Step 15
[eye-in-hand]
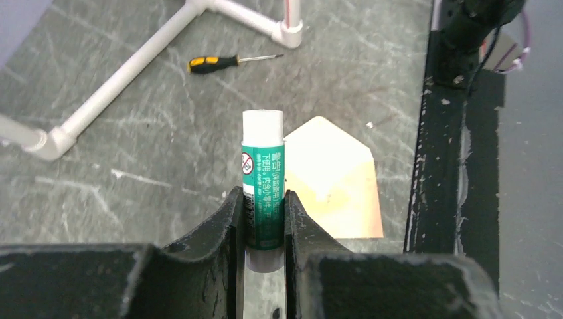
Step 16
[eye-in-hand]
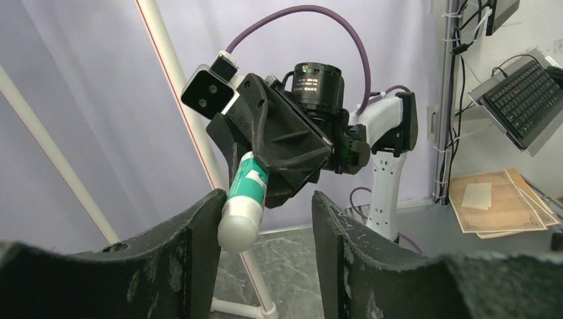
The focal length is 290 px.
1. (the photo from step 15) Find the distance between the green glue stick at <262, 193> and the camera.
That's 4.8 inches.
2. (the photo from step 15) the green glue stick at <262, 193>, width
Looks like 0.7 inches.
